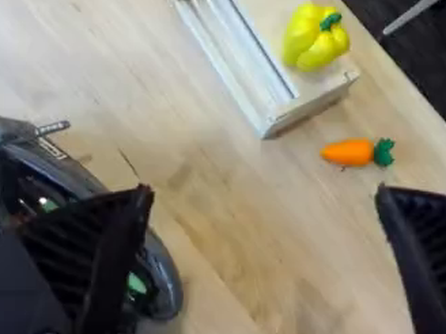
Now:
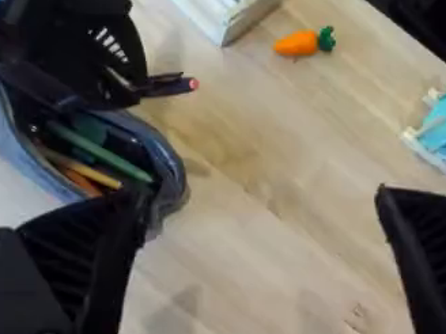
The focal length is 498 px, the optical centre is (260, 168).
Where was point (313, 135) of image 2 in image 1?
[344, 262]
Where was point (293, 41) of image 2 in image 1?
[344, 149]
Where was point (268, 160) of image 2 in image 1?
[286, 284]
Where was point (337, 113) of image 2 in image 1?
[378, 241]
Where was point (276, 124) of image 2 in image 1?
[305, 241]
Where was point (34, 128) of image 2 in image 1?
[25, 204]
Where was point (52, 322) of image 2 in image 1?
on the gripper
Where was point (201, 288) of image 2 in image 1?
out of view
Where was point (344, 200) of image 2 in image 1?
out of view
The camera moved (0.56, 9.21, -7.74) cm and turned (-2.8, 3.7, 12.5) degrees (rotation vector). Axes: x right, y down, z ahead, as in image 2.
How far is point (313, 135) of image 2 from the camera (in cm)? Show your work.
Match in image 1: (344, 262)
Lens distortion: small
With the camera's turn undone = (344, 262) rotated by (2.8, -3.7, -12.5) degrees = (326, 220)
Disparity in y = 220 - 135 = 85 px
Pixels from centre = 220 - 168 = 52 px
Depth = (focal length * move down - pixels from centre * move ahead) / disparity = (498 * 9.21 - 52 * (-7.74)) / 85 = (4586.58 - (-402.48)) / 85 = 4989.06 / 85 = 58.7 cm
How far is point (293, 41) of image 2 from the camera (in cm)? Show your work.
Match in image 1: (344, 149)
Lens distortion: small
With the camera's turn undone = (344, 149) rotated by (2.8, -3.7, -12.5) degrees = (303, 111)
Disparity in y = 111 - 41 = 70 px
Pixels from centre = 111 - 168 = -57 px
Depth = (focal length * move down - pixels from centre * move ahead) / disparity = (498 * 9.21 - (-57) * (-7.74)) / 70 = (4586.58 - 441.18) / 70 = 4145.4 / 70 = 59.2 cm
